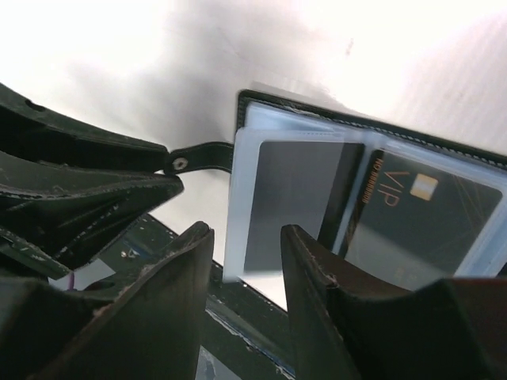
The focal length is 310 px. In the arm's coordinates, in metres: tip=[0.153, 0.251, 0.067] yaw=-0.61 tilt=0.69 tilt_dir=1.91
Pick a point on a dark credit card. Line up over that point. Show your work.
Dark credit card: pixel (420, 215)
Going straight down, the gripper lands at: (285, 193)
Offset right in the picture ≈ 0.069 m
Offset up in the picture ≈ 0.001 m
Picture right, in the arm's axes = (cos(yaw), sin(yaw)) = (cos(-0.61), sin(-0.61)) = (0.820, -0.573)
Picture up, in the arm's axes = (-sin(yaw), cos(yaw)) = (0.573, 0.820)
Move = offset right × picture right + offset up × picture up = 0.069 × (0.820, -0.573) + 0.001 × (0.573, 0.820) = (0.057, -0.039) m
Target = tip + move = (0.153, 0.251) + (0.057, -0.039) = (0.210, 0.212) m
Distance to move = √(0.057² + (-0.039)²) = 0.069 m
Already lined up (within 0.02 m)? 0.069 ≥ 0.02, so no
